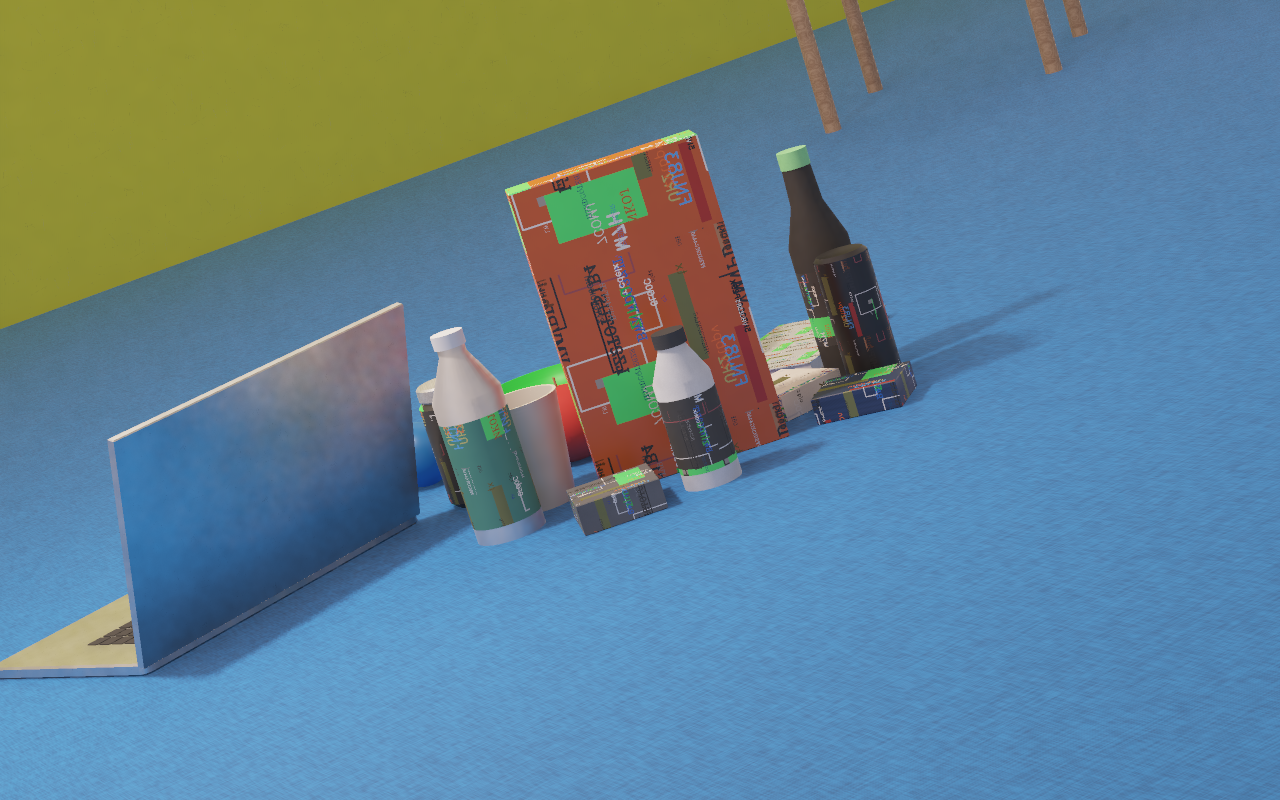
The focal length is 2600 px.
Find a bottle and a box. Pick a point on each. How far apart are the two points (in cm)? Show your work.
Bottle: at (692, 413), depth: about 228.5 cm
Box: at (617, 499), depth: about 227.1 cm
Offset in the image plane: about 10.0 cm
Depth offset = 228.5 - 227.1 = 1.4 cm
Distance = sqrt(offset in the image plane^2 + depth offset^2) = sqrt(10.0^2 + 1.4^2) = 10.1 cm
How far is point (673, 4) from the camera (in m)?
6.03
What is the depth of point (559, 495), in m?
2.41
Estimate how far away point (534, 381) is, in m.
2.86
